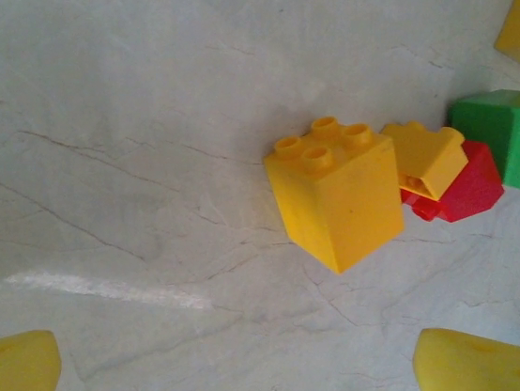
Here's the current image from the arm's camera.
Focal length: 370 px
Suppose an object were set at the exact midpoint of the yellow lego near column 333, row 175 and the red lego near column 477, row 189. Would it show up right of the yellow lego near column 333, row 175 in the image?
Yes.
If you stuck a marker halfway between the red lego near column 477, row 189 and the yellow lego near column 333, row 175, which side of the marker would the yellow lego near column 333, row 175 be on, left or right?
Left.
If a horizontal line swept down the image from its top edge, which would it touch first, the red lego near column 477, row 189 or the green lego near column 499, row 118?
The green lego.
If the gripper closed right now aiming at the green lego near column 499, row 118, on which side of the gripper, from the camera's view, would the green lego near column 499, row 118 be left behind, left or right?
Right.
